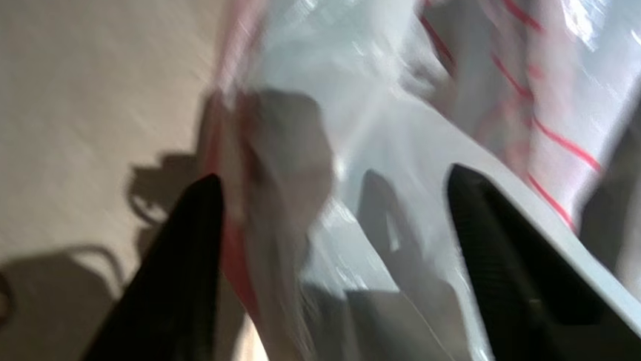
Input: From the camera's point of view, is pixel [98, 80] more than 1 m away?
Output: No
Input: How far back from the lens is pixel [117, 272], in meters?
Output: 0.401 m
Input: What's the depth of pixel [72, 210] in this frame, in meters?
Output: 0.400 m
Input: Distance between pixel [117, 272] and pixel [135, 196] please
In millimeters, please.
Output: 67 mm
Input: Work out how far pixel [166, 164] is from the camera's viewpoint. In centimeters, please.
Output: 40.9 cm
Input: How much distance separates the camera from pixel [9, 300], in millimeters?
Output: 381 mm
